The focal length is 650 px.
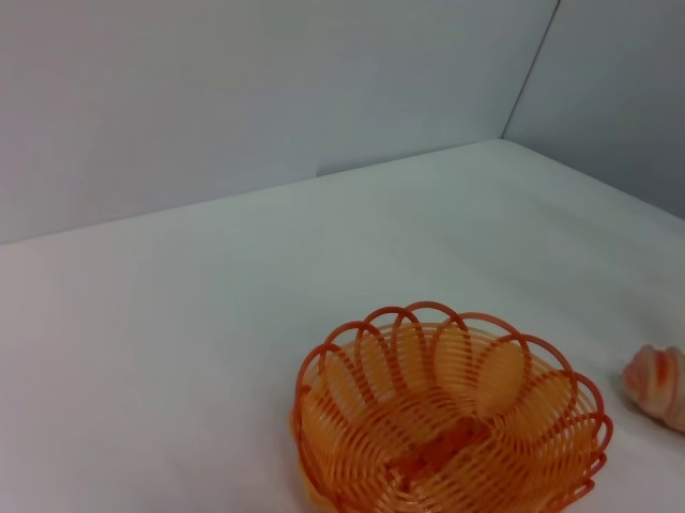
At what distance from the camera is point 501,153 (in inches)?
31.93

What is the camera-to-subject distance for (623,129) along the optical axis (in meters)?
0.784

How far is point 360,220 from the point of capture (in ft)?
1.792

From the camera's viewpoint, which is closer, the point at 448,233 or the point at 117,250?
the point at 117,250

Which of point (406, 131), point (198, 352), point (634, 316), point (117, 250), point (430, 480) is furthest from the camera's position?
point (406, 131)

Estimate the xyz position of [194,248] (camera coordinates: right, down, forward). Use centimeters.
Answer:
(-9.6, -0.8, 44.5)

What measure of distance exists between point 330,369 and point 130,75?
22.4 cm

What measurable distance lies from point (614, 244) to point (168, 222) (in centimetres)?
42.6

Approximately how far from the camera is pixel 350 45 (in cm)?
53.6

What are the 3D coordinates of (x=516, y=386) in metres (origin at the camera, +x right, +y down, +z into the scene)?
(0.099, 0.069, 0.357)

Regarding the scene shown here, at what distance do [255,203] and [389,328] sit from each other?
0.723ft

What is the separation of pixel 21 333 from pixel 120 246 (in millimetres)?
103

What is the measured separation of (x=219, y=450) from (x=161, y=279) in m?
0.139

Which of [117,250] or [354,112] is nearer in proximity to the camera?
[117,250]

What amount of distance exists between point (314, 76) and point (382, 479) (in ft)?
1.107

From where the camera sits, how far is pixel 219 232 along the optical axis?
1.553 feet

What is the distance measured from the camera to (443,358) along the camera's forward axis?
359mm

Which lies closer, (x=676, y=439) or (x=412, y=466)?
(x=412, y=466)

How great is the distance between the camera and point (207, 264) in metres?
0.432

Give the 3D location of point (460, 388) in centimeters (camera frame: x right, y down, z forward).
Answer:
(7.0, 7.2, 36.4)

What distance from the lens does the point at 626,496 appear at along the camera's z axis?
34.1cm

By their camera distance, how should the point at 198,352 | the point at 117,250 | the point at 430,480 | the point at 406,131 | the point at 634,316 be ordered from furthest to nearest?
the point at 406,131 → the point at 634,316 → the point at 117,250 → the point at 198,352 → the point at 430,480

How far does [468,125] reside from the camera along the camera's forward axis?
770mm
